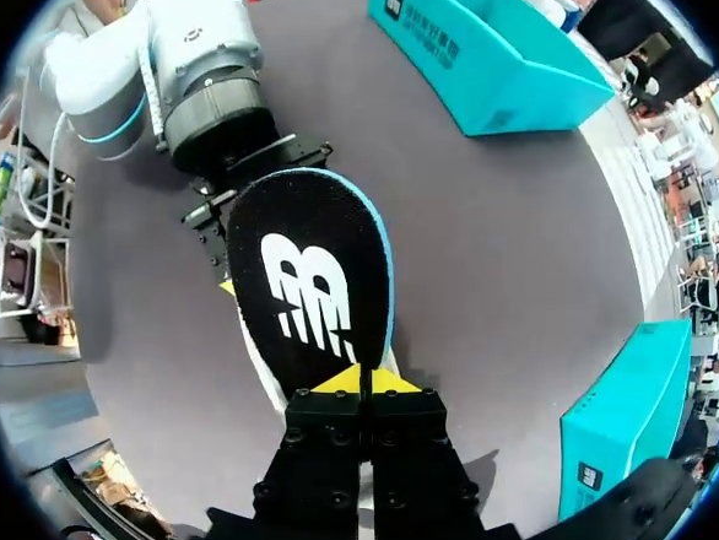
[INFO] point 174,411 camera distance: 208 millimetres
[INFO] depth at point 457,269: 256 millimetres
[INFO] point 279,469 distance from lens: 53 millimetres
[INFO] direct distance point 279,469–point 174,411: 269 millimetres
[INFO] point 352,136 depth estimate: 270 millimetres
